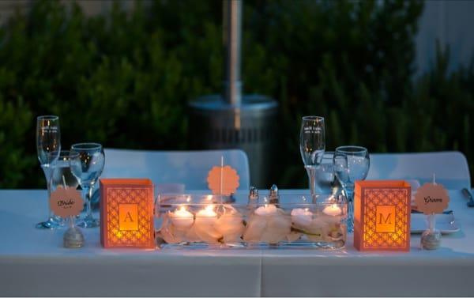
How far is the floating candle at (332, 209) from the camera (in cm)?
359.1
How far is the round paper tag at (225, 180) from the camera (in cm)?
376.6
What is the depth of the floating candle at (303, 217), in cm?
360.7
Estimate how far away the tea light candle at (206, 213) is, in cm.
360.4
